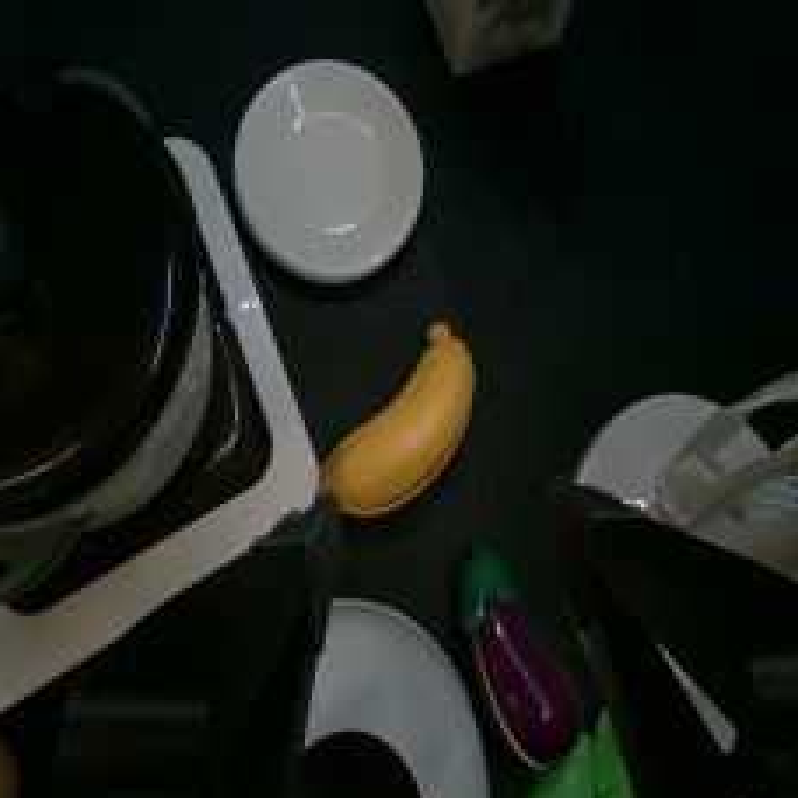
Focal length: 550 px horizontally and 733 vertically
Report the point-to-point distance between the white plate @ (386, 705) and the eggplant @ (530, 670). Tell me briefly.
Straight-line distance, the white plate @ (386, 705) to the eggplant @ (530, 670): 6.5 cm.

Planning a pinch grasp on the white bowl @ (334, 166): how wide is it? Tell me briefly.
Measured across, the white bowl @ (334, 166) comes to 10.1 cm.

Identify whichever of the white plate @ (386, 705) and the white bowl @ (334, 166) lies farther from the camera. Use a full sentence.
Of the white plate @ (386, 705) and the white bowl @ (334, 166), the one with the larger depth is the white bowl.

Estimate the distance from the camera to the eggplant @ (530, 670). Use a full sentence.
Seen from the camera, the eggplant @ (530, 670) lies at a depth of 23.4 cm.

